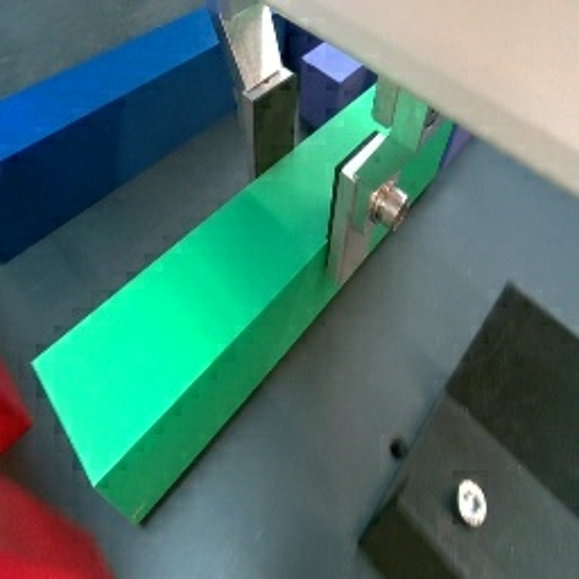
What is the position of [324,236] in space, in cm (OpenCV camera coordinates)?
(1.7, -1.7, 14.5)

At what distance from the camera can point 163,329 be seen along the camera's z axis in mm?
122

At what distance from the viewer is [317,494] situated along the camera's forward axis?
0.129 m

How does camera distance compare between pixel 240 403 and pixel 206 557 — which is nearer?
pixel 206 557

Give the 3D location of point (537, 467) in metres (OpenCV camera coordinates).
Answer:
(0.092, 0.048, 0.127)

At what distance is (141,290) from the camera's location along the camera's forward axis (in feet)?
0.422

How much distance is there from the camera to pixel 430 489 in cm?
12.5

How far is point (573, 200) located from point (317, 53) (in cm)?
16.8

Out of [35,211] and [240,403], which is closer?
[240,403]

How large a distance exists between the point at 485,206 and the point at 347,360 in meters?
0.119

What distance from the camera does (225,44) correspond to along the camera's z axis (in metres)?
0.136

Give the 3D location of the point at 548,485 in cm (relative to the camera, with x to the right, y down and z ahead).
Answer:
(9.5, 5.2, 12.6)

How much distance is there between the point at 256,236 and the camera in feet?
0.475

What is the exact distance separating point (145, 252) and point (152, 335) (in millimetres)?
69

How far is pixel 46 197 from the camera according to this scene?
0.174 meters

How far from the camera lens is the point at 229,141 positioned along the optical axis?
0.224 m

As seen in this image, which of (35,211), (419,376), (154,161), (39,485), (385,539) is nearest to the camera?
(385,539)

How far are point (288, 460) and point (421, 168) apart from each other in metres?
0.136

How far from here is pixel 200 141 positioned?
0.733 ft

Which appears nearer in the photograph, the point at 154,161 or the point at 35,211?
the point at 35,211

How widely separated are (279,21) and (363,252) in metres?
0.153

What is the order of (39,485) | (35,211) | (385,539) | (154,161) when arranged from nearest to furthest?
(385,539)
(39,485)
(35,211)
(154,161)

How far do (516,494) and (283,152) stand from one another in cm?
14.0
